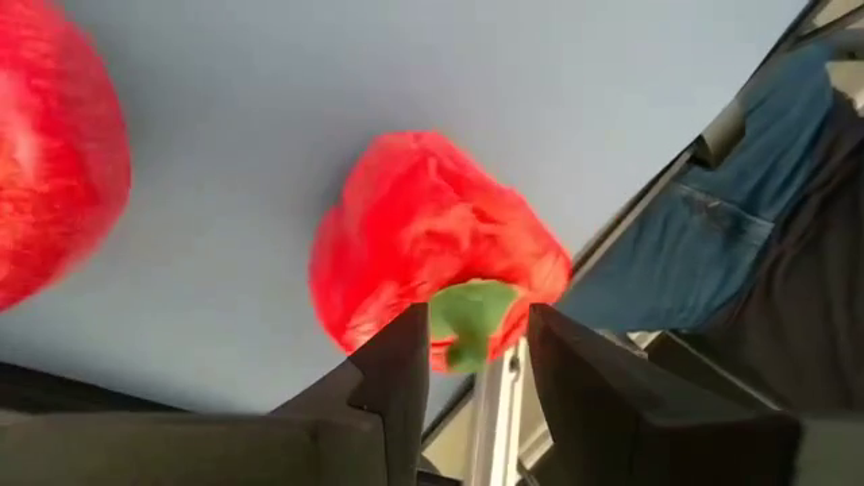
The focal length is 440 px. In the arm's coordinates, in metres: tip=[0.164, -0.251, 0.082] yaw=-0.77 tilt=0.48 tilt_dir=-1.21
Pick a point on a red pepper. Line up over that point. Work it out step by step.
Red pepper: pixel (420, 231)
Spot straight below the gripper: (475, 323)
Offset right in the picture ≈ -0.009 m
Offset up in the picture ≈ 0.022 m
Picture right, in the arm's axes = (cos(yaw), sin(yaw)) = (cos(-0.77), sin(-0.77)) = (0.718, -0.696)
Picture up, in the arm's axes = (-sin(yaw), cos(yaw)) = (0.696, 0.718)
Move = offset right × picture right + offset up × picture up = -0.009 × (0.718, -0.696) + 0.022 × (0.696, 0.718) = (0.009, 0.022) m
Target = tip + move = (0.164, -0.251) + (0.009, 0.022) = (0.173, -0.229) m
Length of the move = √(0.009² + 0.022²) = 0.024 m
Lined up before the move (within 0.02 m)? 0.024 ≥ 0.02, so no
